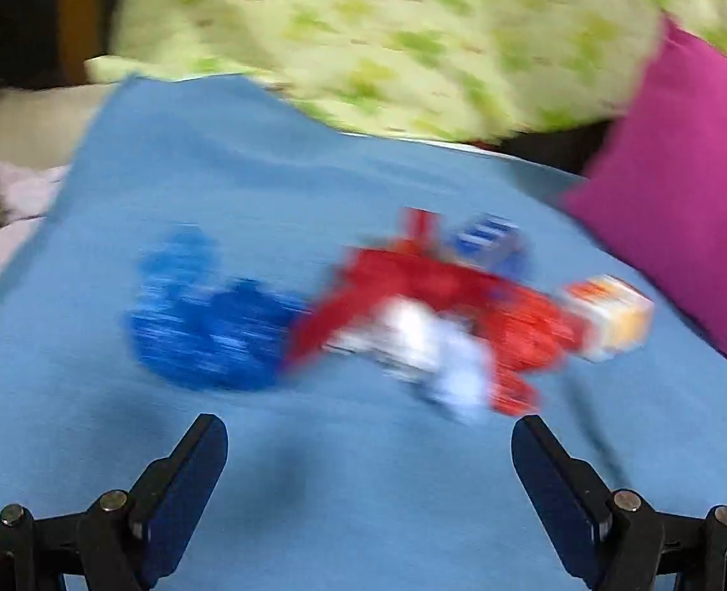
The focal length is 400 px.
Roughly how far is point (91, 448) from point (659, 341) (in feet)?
1.740

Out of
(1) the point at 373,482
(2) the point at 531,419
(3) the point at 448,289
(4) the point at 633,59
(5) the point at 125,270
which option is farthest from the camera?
(4) the point at 633,59

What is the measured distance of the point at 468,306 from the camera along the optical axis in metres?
0.263

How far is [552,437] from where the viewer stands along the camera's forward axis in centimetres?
9.2

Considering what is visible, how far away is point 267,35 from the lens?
60.3 cm

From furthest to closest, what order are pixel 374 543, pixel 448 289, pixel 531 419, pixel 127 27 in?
1. pixel 127 27
2. pixel 448 289
3. pixel 374 543
4. pixel 531 419

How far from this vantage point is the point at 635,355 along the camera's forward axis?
325mm

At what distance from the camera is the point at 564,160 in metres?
0.777

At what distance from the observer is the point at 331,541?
182 millimetres

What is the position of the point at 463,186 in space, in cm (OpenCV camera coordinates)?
(13.6, -15.0, 51.3)

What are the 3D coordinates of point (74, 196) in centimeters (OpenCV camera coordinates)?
(-34.3, -12.2, 36.5)

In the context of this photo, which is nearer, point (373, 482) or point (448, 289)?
point (373, 482)

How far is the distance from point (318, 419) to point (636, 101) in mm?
562

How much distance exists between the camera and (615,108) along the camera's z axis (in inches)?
22.77

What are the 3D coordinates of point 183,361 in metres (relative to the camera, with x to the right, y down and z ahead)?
(-0.103, 0.037, 0.206)

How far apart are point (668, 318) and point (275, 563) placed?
499 millimetres

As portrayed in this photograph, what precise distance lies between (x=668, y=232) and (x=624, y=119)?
0.174 metres

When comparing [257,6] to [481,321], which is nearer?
[481,321]

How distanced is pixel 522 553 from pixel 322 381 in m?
0.173

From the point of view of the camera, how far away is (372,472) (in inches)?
8.54

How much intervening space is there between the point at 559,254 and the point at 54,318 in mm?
524

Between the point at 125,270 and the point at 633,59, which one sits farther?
the point at 633,59

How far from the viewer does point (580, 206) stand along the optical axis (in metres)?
0.523
